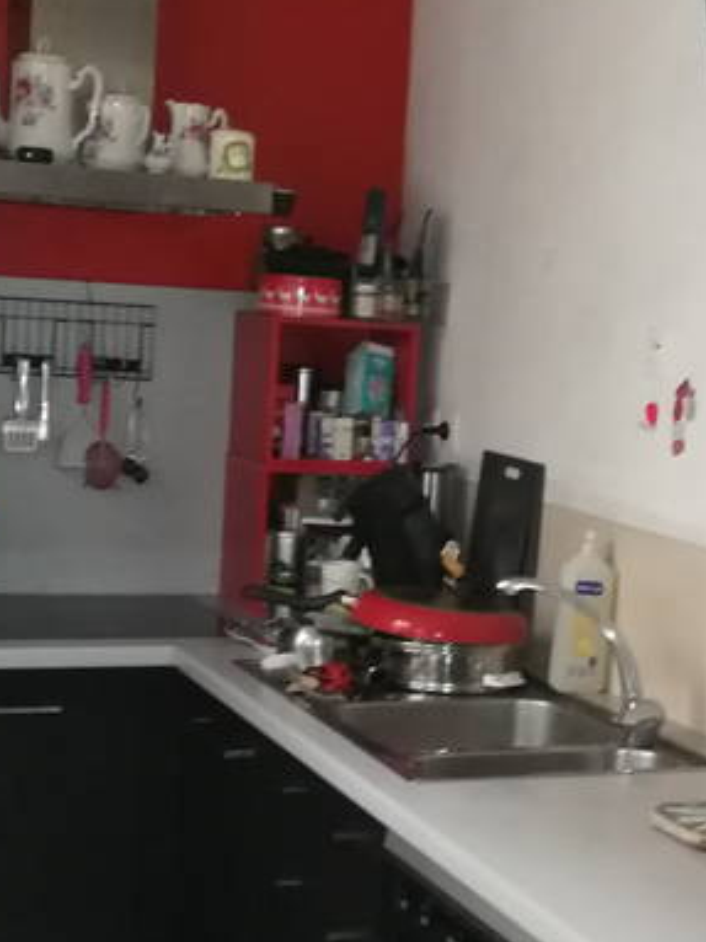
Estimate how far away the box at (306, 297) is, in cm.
405.1
